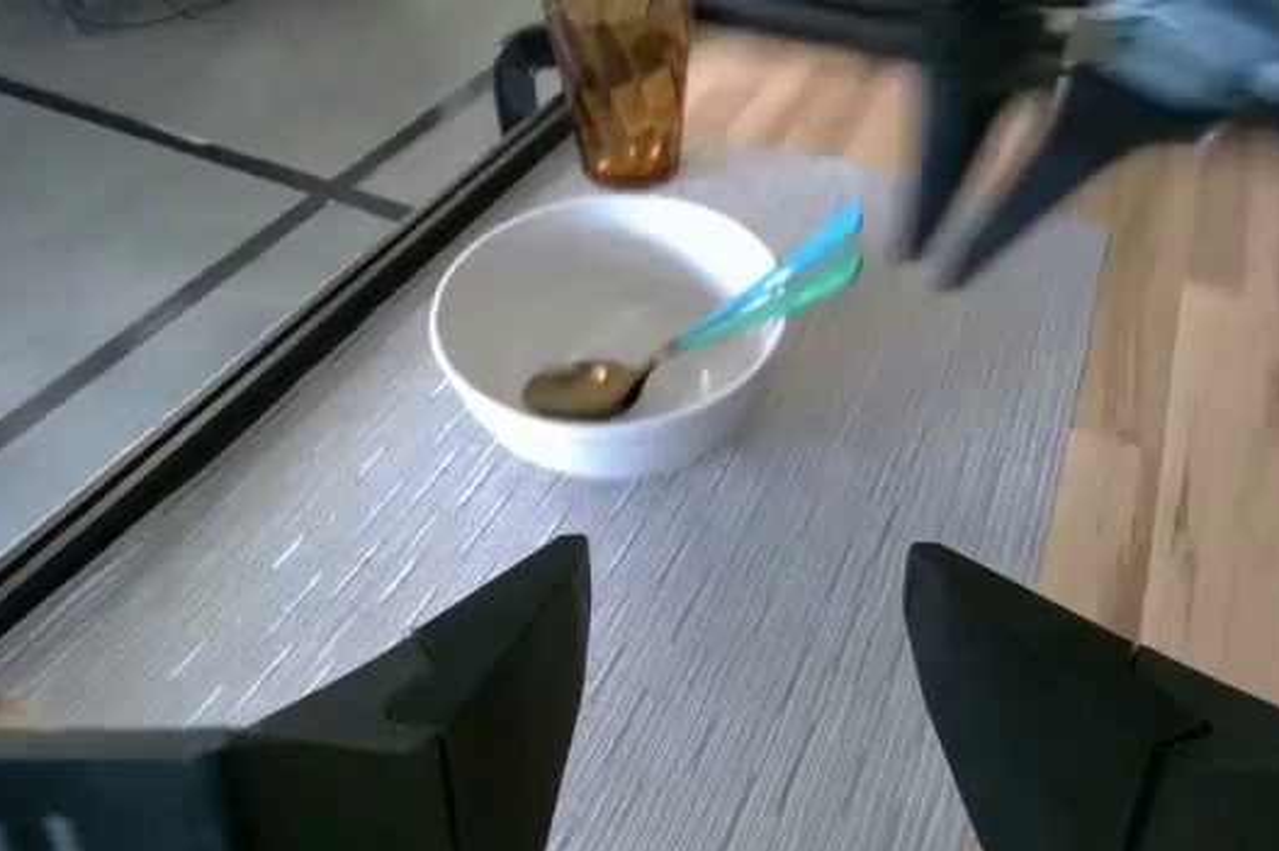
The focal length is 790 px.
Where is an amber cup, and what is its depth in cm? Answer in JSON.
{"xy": [621, 37], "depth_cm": 48.8}
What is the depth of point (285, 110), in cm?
287.8
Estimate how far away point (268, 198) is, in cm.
247.6
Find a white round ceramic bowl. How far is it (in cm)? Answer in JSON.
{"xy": [604, 268], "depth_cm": 41.7}
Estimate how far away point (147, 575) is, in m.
0.352
